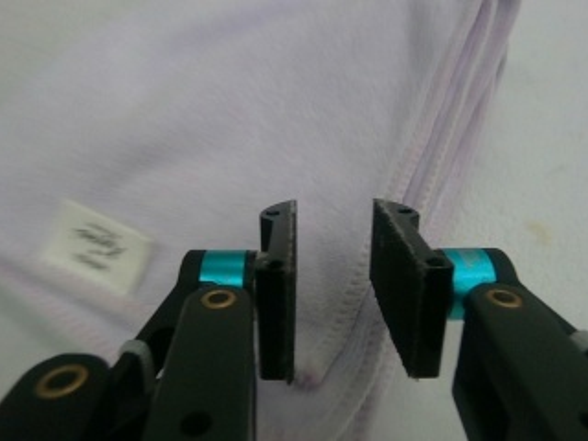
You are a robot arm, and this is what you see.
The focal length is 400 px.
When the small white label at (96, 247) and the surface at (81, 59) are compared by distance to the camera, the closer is the small white label at (96, 247).
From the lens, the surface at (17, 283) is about 6.2 in away.
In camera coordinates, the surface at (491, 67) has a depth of 7.5 in.
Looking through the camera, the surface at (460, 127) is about 6.9 in away.
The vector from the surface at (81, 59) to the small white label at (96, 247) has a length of 5.6 in.
